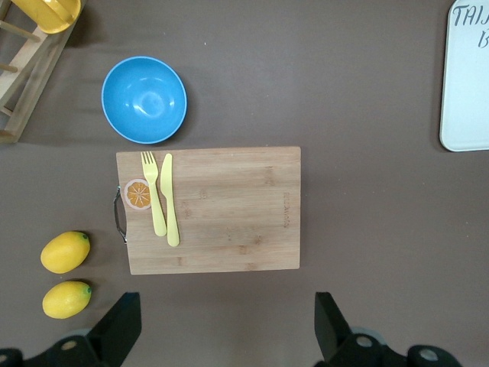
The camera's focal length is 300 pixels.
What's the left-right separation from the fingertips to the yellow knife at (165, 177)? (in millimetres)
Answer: 138 to the left
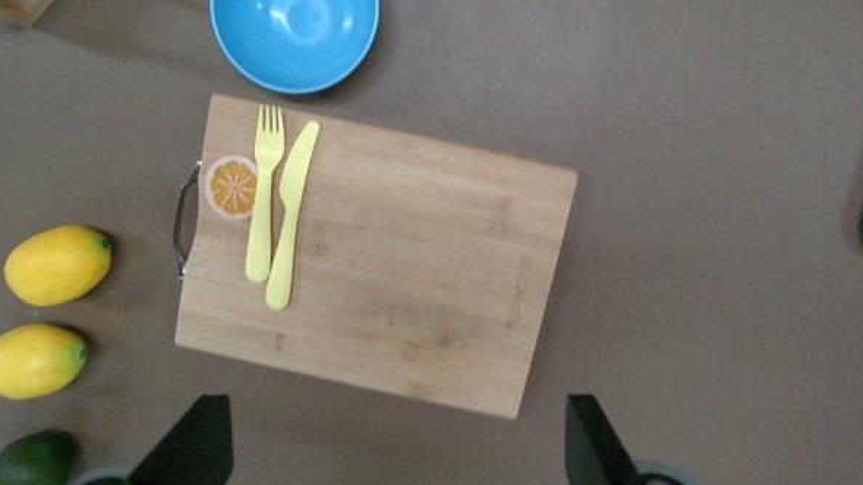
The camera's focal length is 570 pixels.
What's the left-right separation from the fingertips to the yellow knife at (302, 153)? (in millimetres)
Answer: 108 to the left
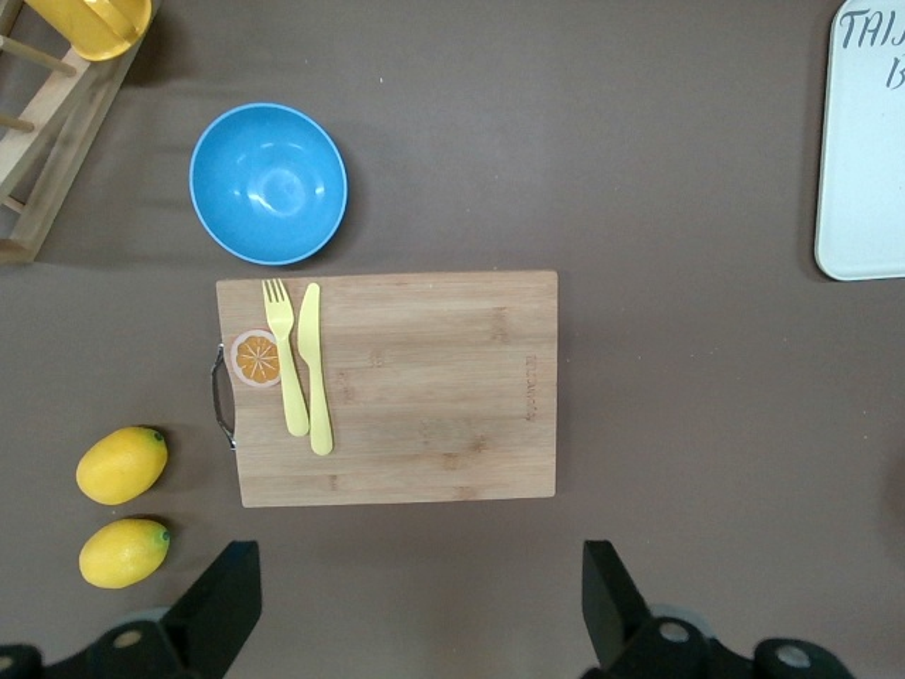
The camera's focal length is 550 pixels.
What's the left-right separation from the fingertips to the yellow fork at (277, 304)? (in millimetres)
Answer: 164 to the left
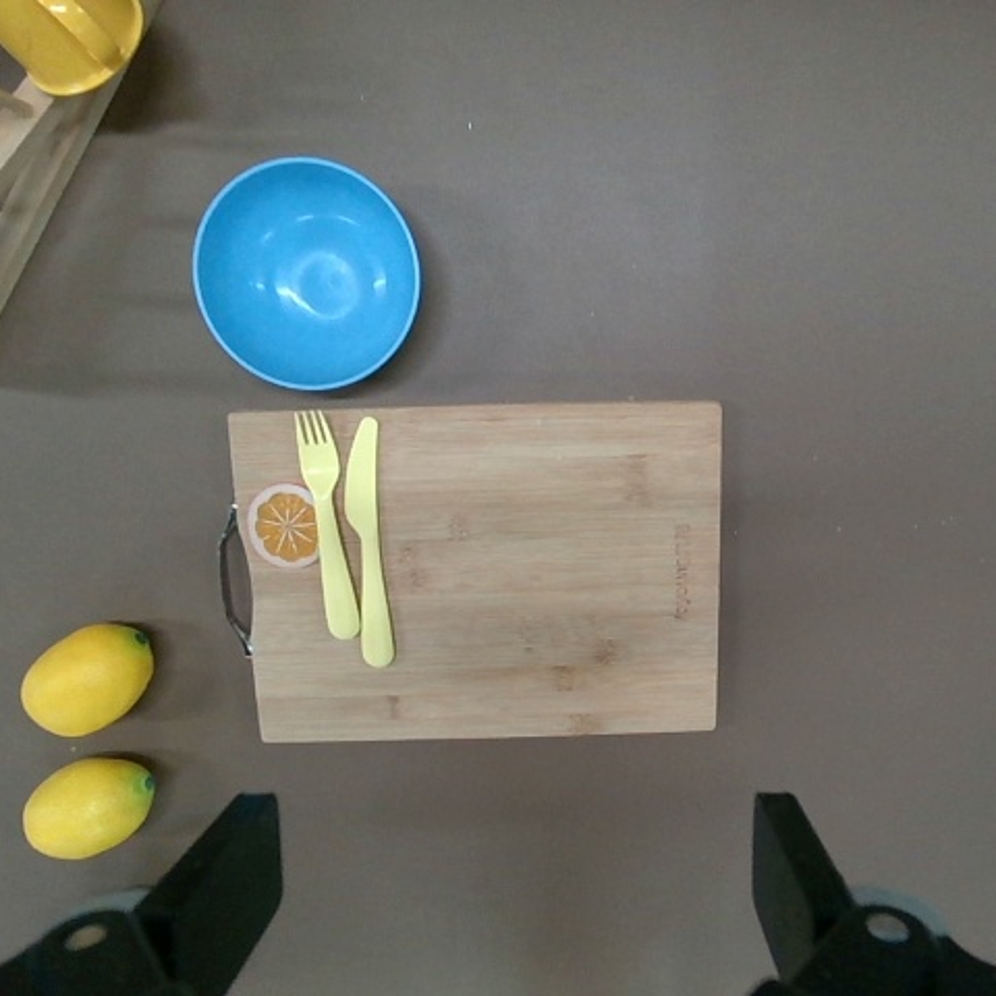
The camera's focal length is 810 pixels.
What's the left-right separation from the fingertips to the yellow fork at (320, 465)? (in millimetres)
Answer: 157 to the left
